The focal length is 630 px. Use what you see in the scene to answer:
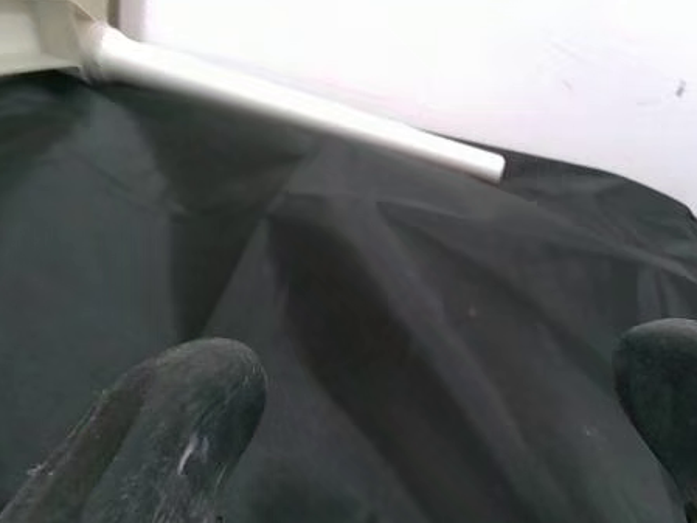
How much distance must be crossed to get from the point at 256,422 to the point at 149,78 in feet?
1.651

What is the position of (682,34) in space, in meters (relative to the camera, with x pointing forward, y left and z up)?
(0.547, -0.295, 0.200)

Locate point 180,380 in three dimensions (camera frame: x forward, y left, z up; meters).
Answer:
(0.077, 0.020, -0.015)

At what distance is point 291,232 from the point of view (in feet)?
0.971

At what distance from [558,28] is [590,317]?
0.377 meters

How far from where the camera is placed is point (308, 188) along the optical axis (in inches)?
13.18

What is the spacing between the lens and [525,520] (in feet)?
0.517

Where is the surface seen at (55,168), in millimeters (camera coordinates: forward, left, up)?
(331, 149, 47)

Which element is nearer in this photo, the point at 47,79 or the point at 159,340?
the point at 159,340

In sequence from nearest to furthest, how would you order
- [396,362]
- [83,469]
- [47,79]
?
[83,469] → [396,362] → [47,79]

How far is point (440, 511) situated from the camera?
0.157 m

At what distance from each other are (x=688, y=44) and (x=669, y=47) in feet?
0.051

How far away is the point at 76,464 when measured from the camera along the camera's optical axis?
64 mm

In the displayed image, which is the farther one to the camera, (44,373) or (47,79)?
(47,79)

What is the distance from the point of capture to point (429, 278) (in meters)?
0.274

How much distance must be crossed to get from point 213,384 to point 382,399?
122 mm

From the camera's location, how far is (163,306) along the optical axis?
0.225 metres

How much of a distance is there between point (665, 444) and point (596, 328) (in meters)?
0.192

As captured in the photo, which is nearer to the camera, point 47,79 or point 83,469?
point 83,469

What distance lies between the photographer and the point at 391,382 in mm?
203

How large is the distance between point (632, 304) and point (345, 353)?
0.523 feet

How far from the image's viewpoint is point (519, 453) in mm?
181

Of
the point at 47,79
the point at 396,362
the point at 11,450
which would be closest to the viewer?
the point at 11,450
